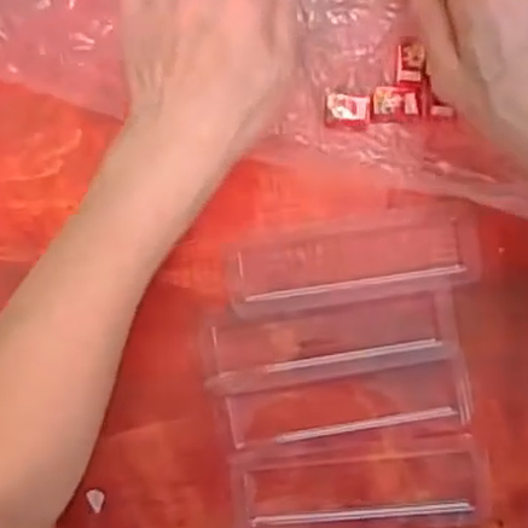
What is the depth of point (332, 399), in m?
0.44
